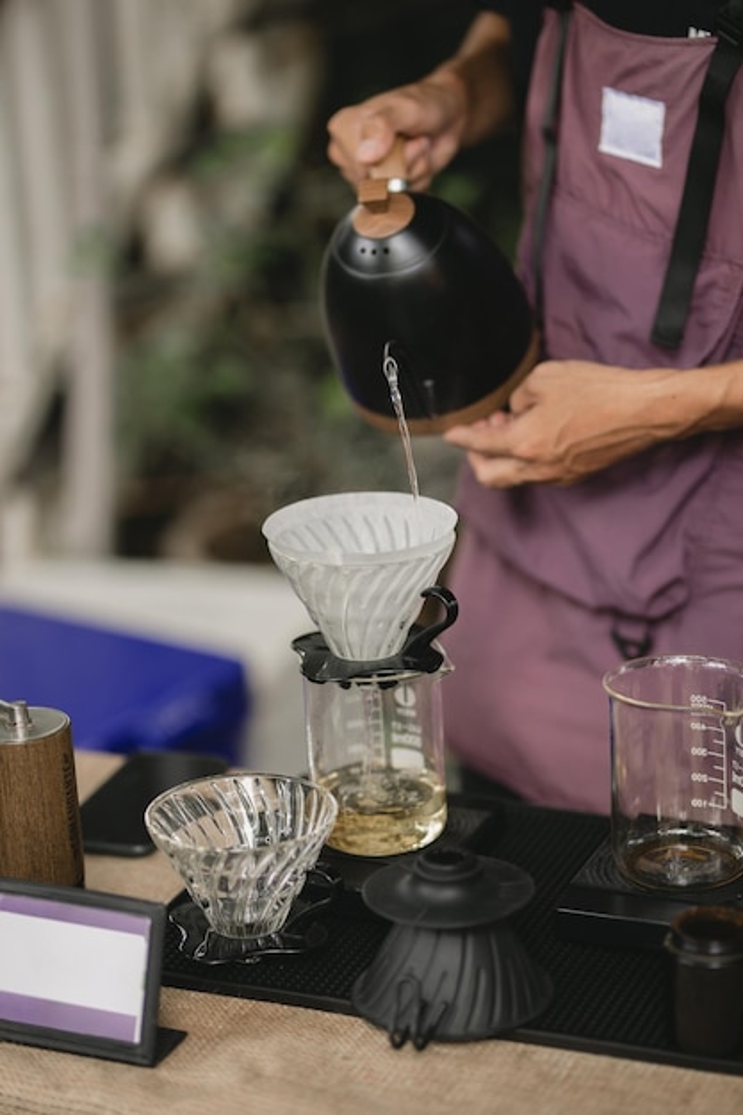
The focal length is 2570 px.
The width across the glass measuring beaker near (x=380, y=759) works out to 8 centimeters.
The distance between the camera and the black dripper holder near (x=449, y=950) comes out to 138 centimeters.
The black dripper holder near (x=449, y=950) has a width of 10 centimeters.
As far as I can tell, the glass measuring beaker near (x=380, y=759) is 161 centimeters from the camera.
